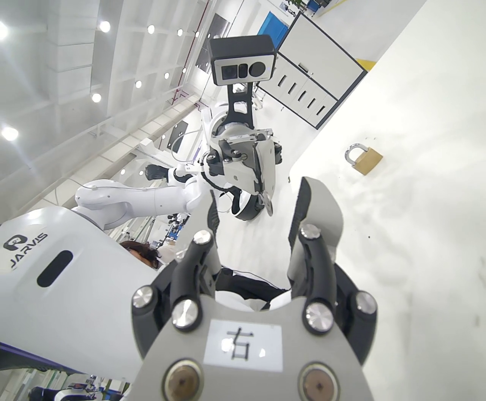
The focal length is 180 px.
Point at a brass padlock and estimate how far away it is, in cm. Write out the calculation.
Pixel: (370, 158)
Endpoints: (354, 168), (369, 147)
Span in pixels = sqrt((369 - 354)**2 + (168 - 147)**2) = 26 px
Physical span ~ 4.2 cm
Depth = focal length * physical span / span in pixels = 180 * 4.2 / 26 = 29.1 cm
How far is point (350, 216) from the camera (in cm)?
31.9
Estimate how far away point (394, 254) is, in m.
0.23
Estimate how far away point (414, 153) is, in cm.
26.0
